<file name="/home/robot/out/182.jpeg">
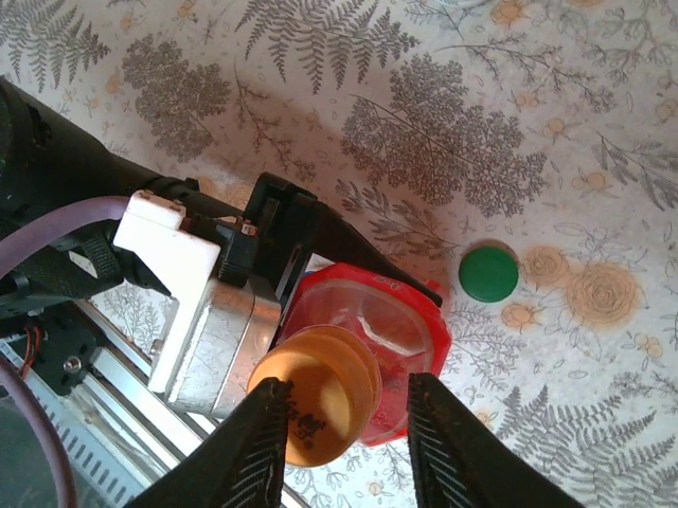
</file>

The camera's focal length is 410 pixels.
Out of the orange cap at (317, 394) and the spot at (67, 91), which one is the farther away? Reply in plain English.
The spot at (67, 91) is the more distant one.
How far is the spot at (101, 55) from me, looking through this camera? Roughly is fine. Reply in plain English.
I'd say 388 mm.
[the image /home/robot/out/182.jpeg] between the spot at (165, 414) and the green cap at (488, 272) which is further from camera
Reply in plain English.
The spot at (165, 414) sits farther back.
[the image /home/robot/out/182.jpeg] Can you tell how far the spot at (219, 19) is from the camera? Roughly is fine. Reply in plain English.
Estimated at 357 mm.
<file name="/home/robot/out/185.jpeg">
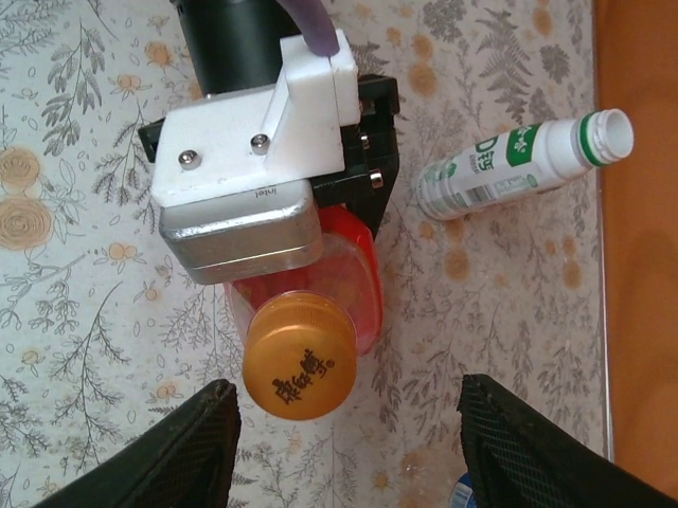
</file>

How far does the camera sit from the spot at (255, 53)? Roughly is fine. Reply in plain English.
148 mm or so.
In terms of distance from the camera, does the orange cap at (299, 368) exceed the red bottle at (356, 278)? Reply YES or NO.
NO
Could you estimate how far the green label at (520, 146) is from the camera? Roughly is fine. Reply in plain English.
Roughly 327 mm.
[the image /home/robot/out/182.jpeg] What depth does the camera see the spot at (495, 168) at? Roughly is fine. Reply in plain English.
That's 297 mm.
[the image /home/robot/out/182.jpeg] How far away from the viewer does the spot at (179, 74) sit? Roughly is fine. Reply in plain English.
Looks like 365 mm.
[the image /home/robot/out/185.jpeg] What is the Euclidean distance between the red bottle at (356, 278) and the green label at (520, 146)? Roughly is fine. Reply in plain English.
Straight line: 250 mm.
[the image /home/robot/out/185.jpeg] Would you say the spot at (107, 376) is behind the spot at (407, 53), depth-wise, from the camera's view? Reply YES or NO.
NO
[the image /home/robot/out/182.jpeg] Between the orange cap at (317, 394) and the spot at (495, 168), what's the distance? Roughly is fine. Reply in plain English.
My estimate is 253 mm.
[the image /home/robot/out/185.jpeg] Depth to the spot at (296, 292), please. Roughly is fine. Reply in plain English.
Looks like 110 mm.
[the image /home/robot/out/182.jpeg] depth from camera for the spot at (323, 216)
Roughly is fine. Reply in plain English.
Depth: 181 mm.
